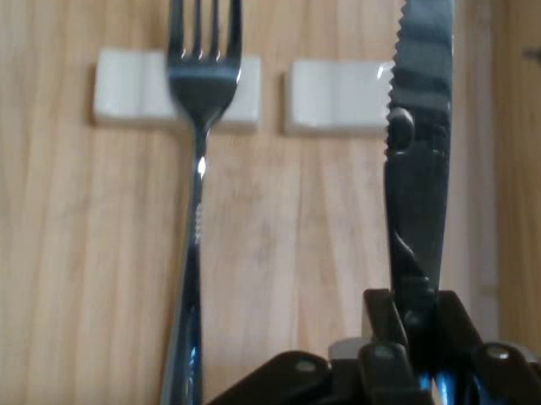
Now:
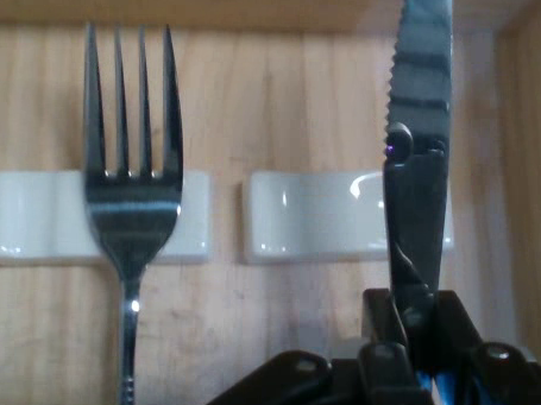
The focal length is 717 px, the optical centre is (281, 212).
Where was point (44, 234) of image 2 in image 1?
[135, 99]
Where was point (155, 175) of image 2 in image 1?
[220, 57]
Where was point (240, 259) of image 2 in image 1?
[281, 131]
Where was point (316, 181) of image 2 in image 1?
[344, 69]
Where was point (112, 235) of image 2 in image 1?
[186, 102]
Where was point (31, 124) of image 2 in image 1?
[122, 20]
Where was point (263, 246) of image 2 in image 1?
[300, 117]
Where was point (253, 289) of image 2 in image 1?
[291, 154]
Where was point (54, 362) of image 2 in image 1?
[138, 200]
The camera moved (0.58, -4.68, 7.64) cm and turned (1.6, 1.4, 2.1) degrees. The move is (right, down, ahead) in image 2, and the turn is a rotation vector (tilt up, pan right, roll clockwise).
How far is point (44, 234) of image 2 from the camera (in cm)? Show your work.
Same point in image 1: (135, 99)
Lens distortion: small
With the camera's turn undone = (135, 99) rotated by (-1.6, -1.4, -2.1) degrees = (114, 125)
Parallax in y = 125 - 234 = -109 px
Pixels from centre = 125 - 212 = -87 px
Depth = (focal length × move down - pixels from centre × move ahead) / parallax = (717 × (-4.68) - (-87) × 7.64) / (-109) = (-3355.56 - (-664.68)) / (-109) = -2690.88 / (-109) = 24.7 cm
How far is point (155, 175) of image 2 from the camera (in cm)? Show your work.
Same point in image 1: (220, 57)
Lens distortion: small
With the camera's turn undone = (220, 57) rotated by (-1.6, -1.4, -2.1) degrees = (197, 80)
Parallax in y = 80 - 175 = -95 px
Pixels from centre = 80 - 212 = -132 px
Depth = (focal length × move down - pixels from centre × move ahead) / parallax = (717 × (-4.68) - (-132) × 7.64) / (-95) = (-3355.56 - (-1008.48)) / (-95) = -2347.08 / (-95) = 24.7 cm
